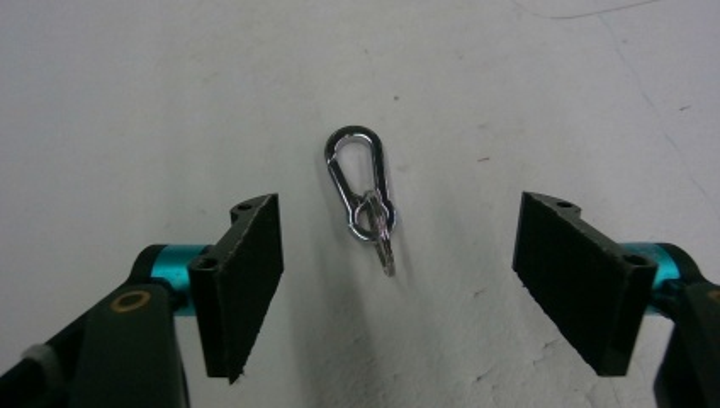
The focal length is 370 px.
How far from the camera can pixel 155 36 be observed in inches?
6.78

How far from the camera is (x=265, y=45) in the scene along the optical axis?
0.553ft

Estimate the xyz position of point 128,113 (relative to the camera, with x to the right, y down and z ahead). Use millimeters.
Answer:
(-101, -39, 160)

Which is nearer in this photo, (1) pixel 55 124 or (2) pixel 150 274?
(2) pixel 150 274

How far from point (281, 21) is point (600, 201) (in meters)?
0.16

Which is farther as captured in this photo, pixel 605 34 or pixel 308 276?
pixel 605 34

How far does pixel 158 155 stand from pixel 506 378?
158 millimetres

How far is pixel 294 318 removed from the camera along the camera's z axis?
0.13 m

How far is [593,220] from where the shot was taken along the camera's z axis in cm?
14.0

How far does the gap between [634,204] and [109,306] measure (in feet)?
0.55

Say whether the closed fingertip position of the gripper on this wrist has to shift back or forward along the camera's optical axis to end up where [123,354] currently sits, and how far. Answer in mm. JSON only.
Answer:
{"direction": "back", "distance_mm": 61}

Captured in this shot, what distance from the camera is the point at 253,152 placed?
153mm

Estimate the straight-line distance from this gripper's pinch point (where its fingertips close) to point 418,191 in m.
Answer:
0.04

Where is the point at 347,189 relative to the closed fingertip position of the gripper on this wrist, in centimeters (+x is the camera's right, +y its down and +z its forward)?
(-1.4, -1.2, 3.2)

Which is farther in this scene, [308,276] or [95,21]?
[95,21]

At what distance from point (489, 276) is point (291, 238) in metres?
0.07

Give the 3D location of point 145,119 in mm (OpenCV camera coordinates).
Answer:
(-93, -36, 159)

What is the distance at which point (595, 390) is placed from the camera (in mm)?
123

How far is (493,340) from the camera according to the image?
12.9 centimetres

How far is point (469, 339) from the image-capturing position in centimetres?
12.9

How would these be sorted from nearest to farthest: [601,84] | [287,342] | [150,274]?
1. [150,274]
2. [287,342]
3. [601,84]

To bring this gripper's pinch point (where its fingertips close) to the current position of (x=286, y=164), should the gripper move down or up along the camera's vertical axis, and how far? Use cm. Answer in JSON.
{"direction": "up", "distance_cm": 2.3}

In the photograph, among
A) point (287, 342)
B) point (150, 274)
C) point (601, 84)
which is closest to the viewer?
point (150, 274)

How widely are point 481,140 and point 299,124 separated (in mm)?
76

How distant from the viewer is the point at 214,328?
0.220ft

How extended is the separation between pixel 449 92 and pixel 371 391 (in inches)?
4.78

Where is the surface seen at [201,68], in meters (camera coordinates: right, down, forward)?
(-0.072, -0.061, 0.166)
